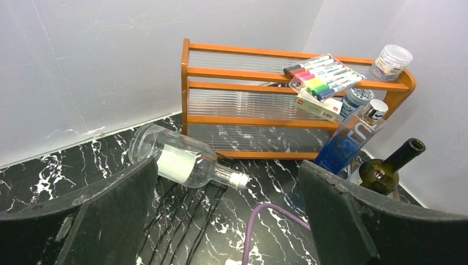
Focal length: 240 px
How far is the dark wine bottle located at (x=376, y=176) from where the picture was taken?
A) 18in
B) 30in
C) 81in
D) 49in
A)
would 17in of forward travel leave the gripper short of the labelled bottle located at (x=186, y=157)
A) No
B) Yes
A)
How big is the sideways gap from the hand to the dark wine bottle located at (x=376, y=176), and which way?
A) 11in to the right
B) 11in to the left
A)
